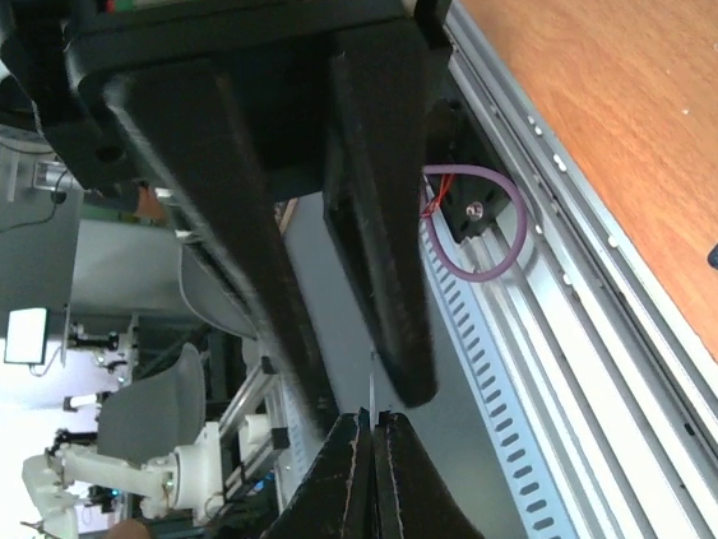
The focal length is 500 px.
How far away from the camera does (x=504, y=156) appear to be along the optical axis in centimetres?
38.1

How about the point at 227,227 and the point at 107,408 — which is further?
the point at 107,408

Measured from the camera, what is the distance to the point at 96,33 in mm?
93

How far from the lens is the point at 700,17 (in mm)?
260

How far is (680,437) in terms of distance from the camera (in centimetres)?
25.7

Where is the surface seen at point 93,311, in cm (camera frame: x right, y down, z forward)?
(-142.6, 22.6, 271.7)

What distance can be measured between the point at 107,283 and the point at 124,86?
2844mm

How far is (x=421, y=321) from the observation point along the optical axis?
0.349ft

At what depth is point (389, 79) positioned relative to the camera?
102 millimetres

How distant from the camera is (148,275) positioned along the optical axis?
267.2 cm

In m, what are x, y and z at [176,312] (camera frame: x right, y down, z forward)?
(-1.031, 0.244, 2.860)

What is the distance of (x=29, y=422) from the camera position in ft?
9.066

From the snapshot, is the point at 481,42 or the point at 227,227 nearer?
the point at 227,227

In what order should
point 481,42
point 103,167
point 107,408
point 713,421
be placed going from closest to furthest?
point 103,167 < point 713,421 < point 481,42 < point 107,408

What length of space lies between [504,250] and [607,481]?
0.167m

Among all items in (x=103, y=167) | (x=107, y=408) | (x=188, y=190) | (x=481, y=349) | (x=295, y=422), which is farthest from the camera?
(x=107, y=408)

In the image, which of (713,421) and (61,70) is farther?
(713,421)

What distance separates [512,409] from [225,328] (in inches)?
26.05

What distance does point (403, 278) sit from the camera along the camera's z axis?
104mm

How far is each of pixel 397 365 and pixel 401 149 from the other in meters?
0.046

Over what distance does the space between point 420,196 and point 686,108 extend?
24.0cm

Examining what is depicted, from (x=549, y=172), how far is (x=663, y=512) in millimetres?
217

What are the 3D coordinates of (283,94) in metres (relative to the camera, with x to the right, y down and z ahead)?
(-0.017, -0.040, 0.114)
